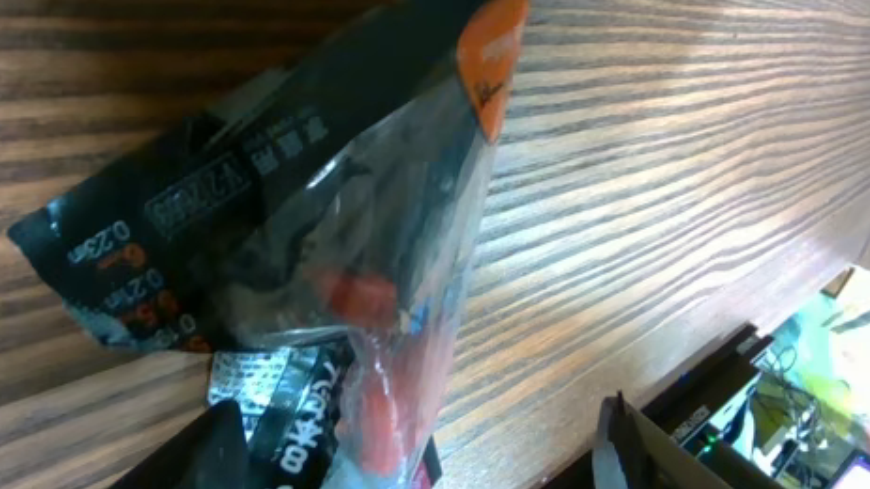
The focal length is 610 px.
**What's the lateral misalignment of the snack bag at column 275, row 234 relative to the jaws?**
Something like 17 mm left.

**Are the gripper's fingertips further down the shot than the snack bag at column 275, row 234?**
Yes.

